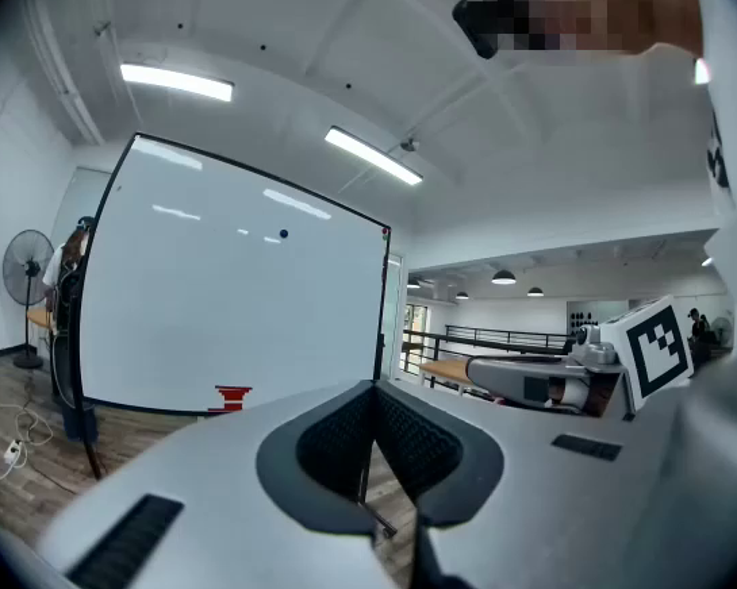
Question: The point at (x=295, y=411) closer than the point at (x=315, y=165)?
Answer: Yep

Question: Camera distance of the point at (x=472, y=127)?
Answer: About 1968 millimetres

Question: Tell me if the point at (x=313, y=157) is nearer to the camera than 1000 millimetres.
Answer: Nope

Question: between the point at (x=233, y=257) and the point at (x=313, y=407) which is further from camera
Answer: The point at (x=233, y=257)

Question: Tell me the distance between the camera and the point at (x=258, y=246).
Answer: About 652 millimetres

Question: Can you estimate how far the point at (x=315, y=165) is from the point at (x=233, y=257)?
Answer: About 2852 millimetres

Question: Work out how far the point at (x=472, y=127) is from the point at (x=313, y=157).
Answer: About 2271 millimetres

